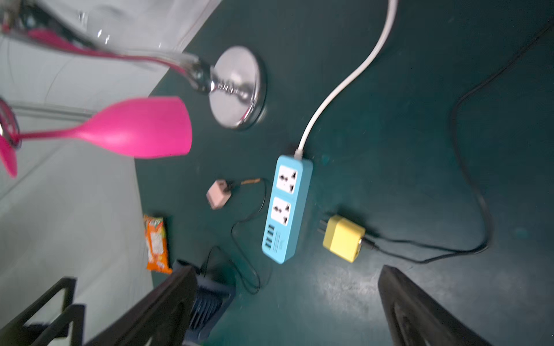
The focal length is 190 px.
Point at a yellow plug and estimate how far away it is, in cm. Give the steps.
Position in the image: (345, 234)
Edges: (334, 253), (351, 221)
Apparent span = sqrt((351 - 334)^2 + (253 - 221)^2) = 36 px
Actual span: about 4.7 cm
Depth = focal length * actual span / apparent span = 190 * 4.7 / 36 = 24.8 cm
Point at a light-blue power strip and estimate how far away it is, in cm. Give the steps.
Position in the image: (293, 171)
Edges: (275, 260), (296, 159)
Apparent span = sqrt((296 - 275)^2 + (260 - 159)^2) = 103 px
Actual span: about 15.9 cm
Depth = focal length * actual span / apparent span = 190 * 15.9 / 103 = 29.3 cm
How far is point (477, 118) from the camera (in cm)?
20.1
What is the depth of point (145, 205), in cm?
69.0
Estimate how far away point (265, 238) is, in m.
0.333
